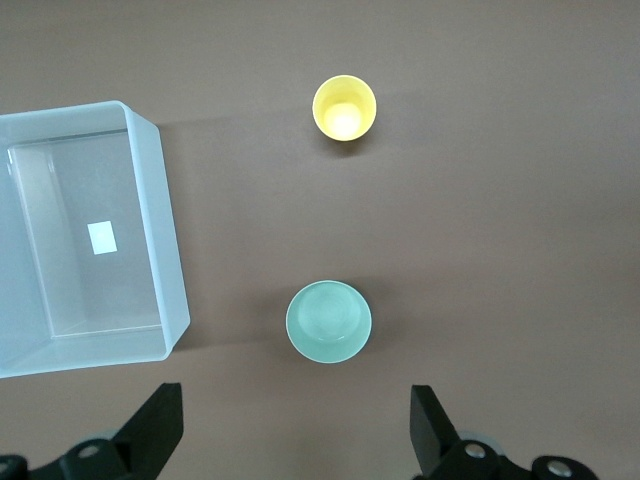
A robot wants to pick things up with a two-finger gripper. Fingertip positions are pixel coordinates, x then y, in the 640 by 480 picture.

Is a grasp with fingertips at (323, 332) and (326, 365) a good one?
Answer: Yes

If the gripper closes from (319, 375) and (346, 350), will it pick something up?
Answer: No

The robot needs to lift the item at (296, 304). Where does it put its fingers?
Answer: [[353, 317], [376, 318]]

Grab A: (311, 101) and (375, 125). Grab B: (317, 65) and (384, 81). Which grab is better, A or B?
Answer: A

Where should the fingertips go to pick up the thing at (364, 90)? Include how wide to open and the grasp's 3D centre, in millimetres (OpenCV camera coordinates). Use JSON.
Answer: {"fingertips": [[310, 105], [377, 118]], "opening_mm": 90, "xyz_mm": [28, -176, 513]}

